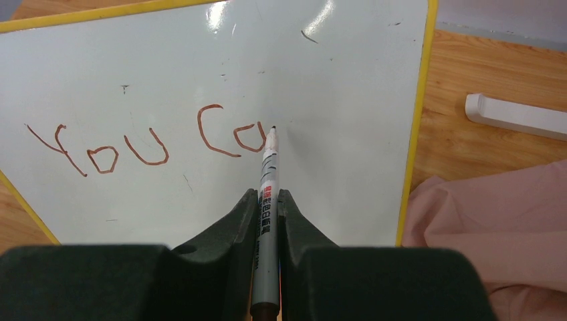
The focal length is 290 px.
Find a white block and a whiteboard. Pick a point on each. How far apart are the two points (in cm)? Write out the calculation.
White block: at (524, 118), depth ≈ 35.8 cm
Whiteboard: at (303, 65), depth ≈ 19.9 cm
Gap in the image plane ≈ 29.2 cm
Depth gap = 35.8 − 19.9 = 15.9 cm
Distance = √(gap in the image plane² + depth gap²) = √(29.2² + 15.9²) = 33.2 cm
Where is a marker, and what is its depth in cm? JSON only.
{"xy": [265, 233], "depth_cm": 11.3}
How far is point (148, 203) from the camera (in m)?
0.259
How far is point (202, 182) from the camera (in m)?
0.248
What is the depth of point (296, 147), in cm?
23.3
